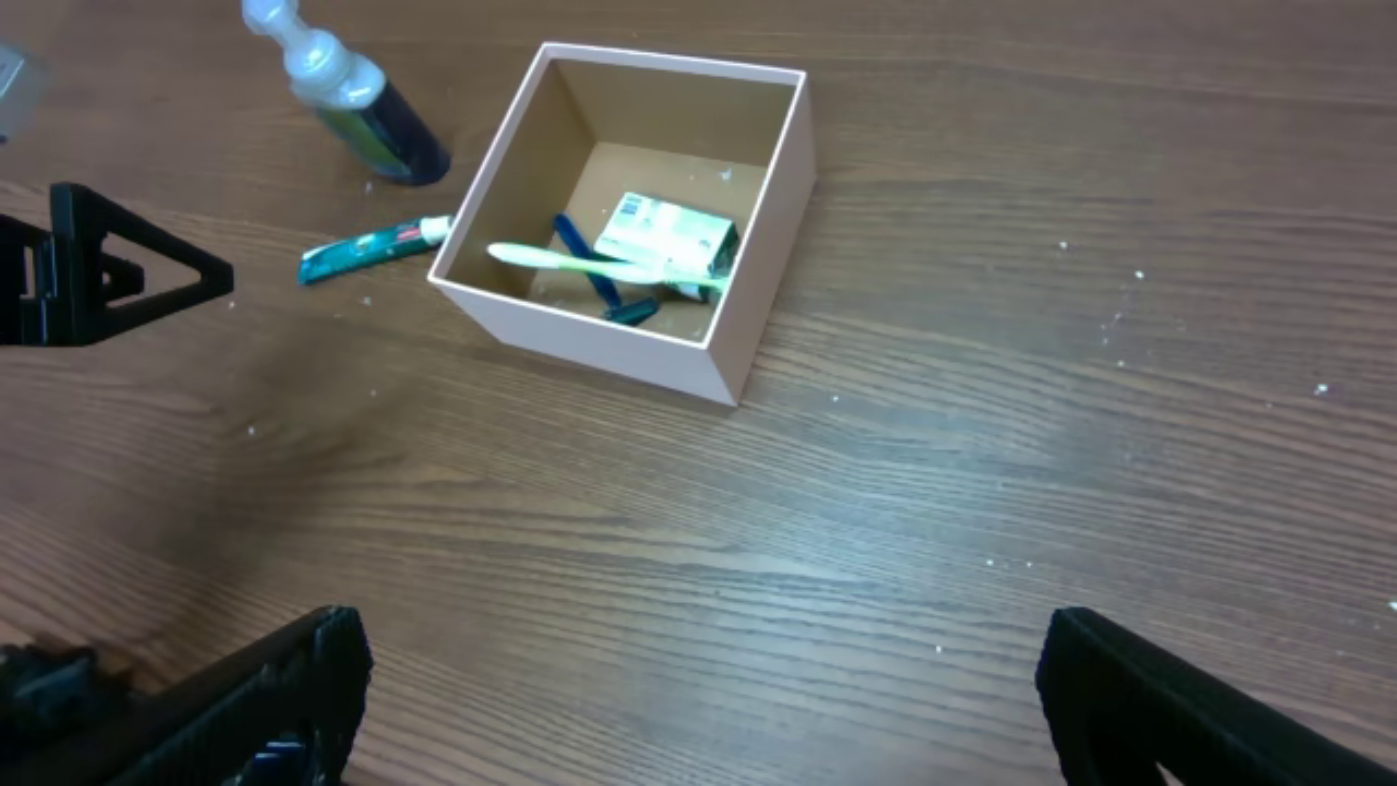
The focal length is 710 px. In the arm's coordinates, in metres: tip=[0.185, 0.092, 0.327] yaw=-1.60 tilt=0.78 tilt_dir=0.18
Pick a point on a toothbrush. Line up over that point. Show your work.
Toothbrush: at (520, 254)
Spot straight below the gripper: (810, 640)
Error right in the image: about -0.178 m
Error up in the image: about 0.242 m
Image right, in the arm's axes = (cos(yaw), sin(yaw)) = (cos(-1.60), sin(-1.60)) = (-0.029, -1.000)
Image up, in the arm's axes = (-sin(yaw), cos(yaw)) = (1.000, -0.029)
Move = error right * image right + error up * image up = -0.178 * (-0.029, -1.000) + 0.242 * (1.000, -0.029) = (0.247, 0.171) m
New position = tip + move = (0.185, 0.092) + (0.247, 0.171) = (0.432, 0.263) m
Length of the move = sqrt(0.247^2 + 0.171^2) = 0.300 m
Already lined up (within 0.02 m)? 0.300 >= 0.02, so no
